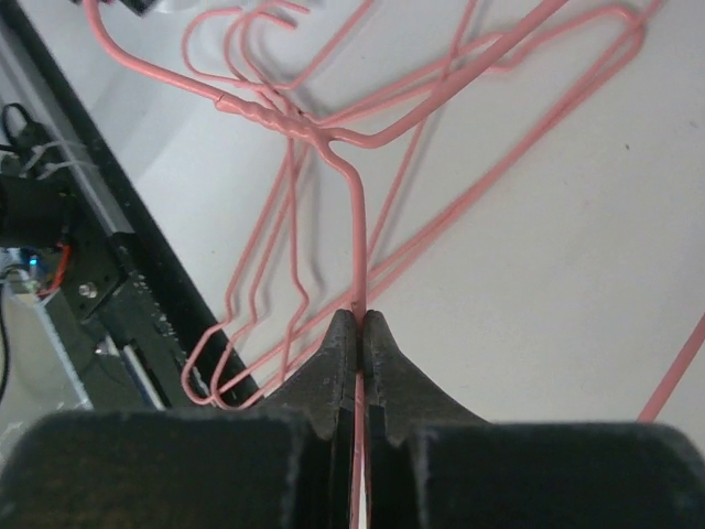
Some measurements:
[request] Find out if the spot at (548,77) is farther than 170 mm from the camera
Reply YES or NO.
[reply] YES
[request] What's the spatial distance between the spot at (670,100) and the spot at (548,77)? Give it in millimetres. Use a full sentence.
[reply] The straight-line distance between the spot at (670,100) and the spot at (548,77) is 67 mm.
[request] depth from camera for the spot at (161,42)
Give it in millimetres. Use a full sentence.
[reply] The depth at the spot at (161,42) is 411 mm.
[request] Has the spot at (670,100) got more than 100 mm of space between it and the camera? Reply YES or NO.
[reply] YES
